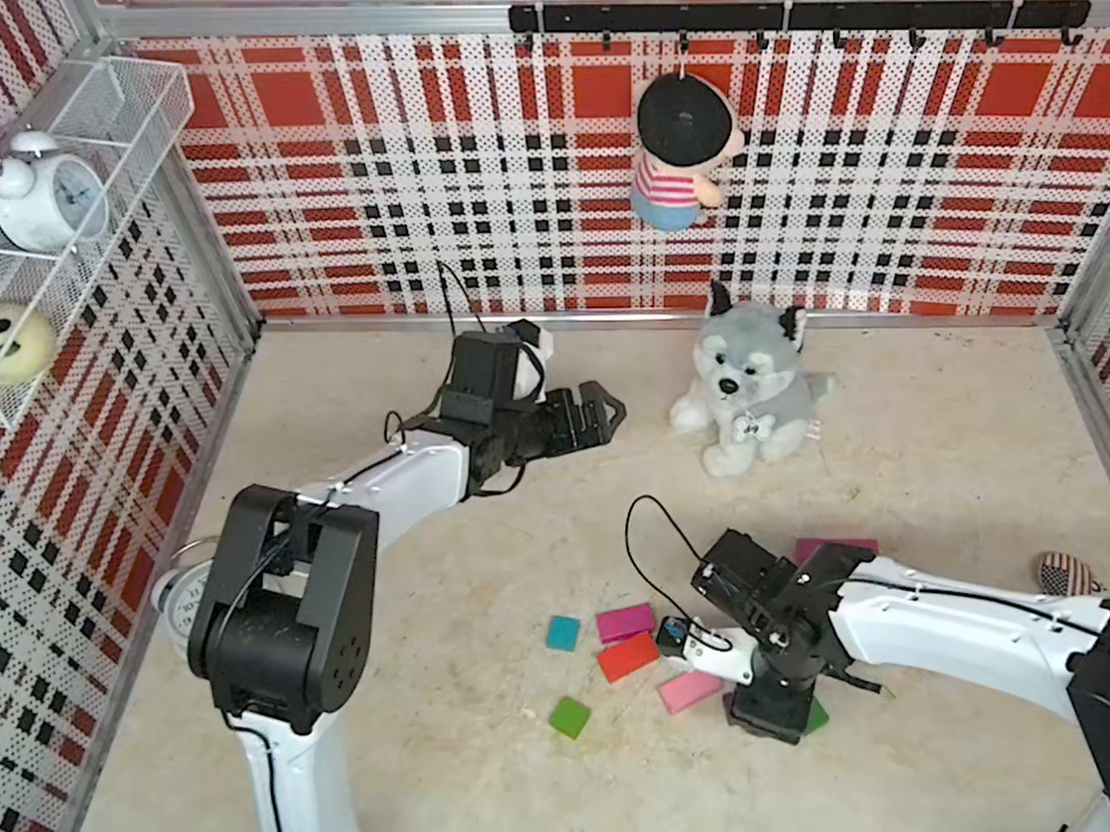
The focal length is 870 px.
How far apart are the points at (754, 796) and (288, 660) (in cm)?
50.3
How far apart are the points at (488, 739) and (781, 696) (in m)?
0.303
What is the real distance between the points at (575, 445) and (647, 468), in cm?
23.2
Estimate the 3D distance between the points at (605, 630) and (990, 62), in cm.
76.4
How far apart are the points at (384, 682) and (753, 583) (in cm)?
44.1
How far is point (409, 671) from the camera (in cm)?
91.9
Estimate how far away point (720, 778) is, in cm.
84.7
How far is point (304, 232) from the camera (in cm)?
116.5
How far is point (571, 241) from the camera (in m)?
1.202
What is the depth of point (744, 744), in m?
0.866
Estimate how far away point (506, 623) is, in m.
0.953
